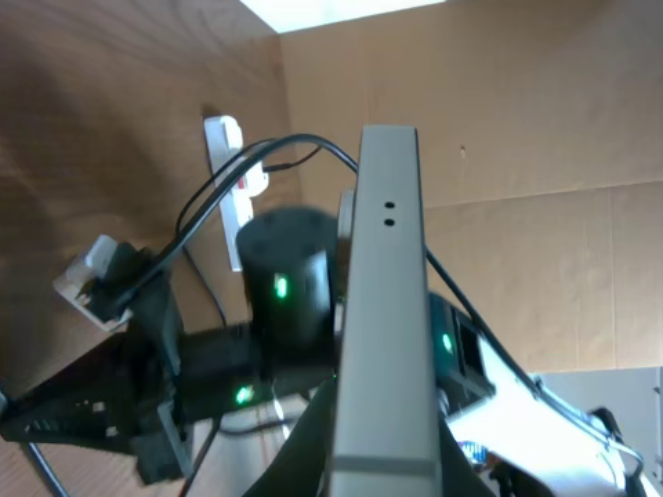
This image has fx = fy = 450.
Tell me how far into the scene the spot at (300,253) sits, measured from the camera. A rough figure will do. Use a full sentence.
The spot at (300,253) lies at roughly 229 mm from the camera.
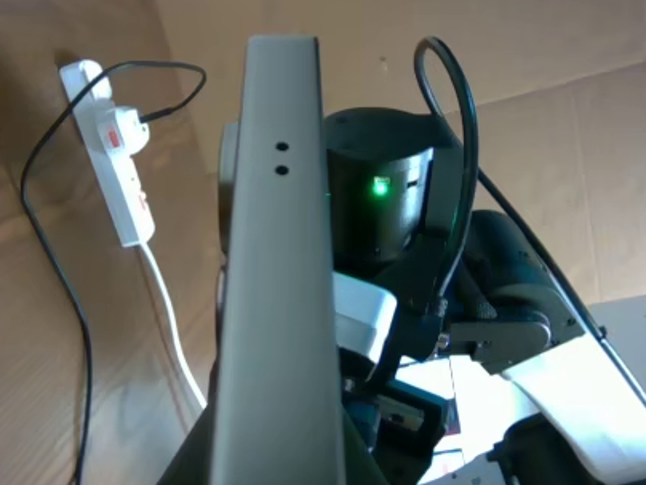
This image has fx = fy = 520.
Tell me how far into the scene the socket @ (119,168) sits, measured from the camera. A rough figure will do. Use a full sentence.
The socket @ (119,168) lies at roughly 554 mm from the camera.
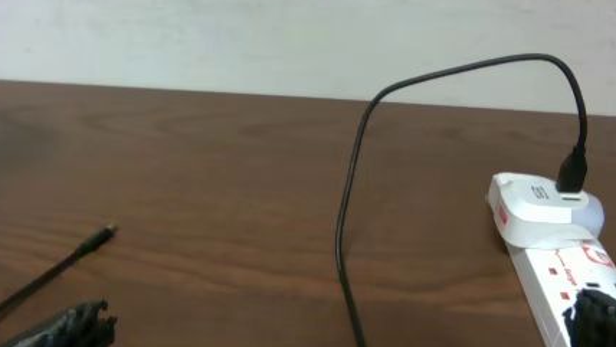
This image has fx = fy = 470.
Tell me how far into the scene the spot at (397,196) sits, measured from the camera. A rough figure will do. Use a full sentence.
The spot at (397,196) lies at roughly 424 mm from the camera.
